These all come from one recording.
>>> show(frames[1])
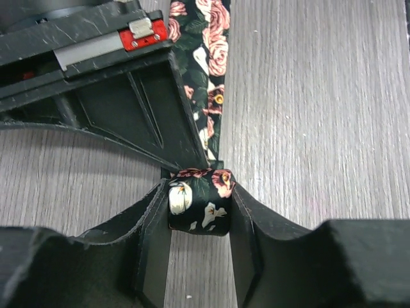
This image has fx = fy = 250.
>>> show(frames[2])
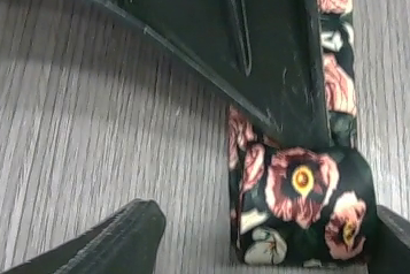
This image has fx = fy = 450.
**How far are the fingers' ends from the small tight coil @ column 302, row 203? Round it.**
approx. 1 inch

